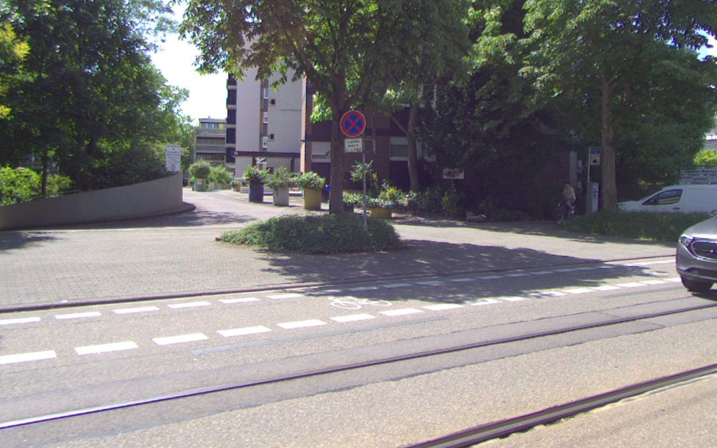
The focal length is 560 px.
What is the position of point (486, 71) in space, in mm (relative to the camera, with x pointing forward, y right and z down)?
(22344, 5007, -5760)

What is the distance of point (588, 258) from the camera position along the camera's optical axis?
13.0 metres

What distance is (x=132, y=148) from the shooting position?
24.6 meters

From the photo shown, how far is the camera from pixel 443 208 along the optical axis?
24.2m

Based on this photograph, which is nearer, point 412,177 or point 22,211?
point 22,211

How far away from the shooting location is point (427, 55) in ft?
40.8

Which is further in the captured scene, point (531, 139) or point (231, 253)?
point (531, 139)

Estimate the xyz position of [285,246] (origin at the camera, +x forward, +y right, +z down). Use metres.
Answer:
(12.19, -1.60, 0.46)

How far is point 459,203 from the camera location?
2449 cm

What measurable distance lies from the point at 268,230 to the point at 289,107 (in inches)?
1332

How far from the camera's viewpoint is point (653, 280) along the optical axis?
980 centimetres

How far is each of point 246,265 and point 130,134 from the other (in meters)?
18.9

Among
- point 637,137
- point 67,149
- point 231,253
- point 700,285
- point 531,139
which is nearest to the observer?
point 700,285

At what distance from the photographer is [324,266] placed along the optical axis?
33.4ft

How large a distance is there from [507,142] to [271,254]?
44.9ft

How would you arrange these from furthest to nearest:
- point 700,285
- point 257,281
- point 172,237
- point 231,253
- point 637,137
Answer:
point 637,137 > point 172,237 > point 231,253 > point 700,285 > point 257,281

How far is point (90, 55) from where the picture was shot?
21602mm

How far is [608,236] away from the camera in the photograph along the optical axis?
684 inches

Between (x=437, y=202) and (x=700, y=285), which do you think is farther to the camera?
(x=437, y=202)

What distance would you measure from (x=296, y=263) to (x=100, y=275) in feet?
10.9

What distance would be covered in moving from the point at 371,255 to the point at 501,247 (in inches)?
157

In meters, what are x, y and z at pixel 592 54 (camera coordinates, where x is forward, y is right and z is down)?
(17.70, 7.18, -5.03)

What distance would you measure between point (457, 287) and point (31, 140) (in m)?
17.5
